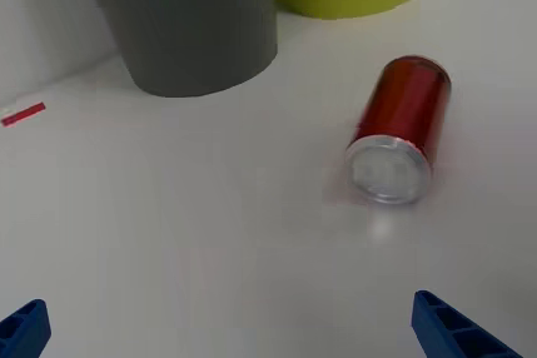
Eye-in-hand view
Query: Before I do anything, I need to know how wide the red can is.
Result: 0.047m
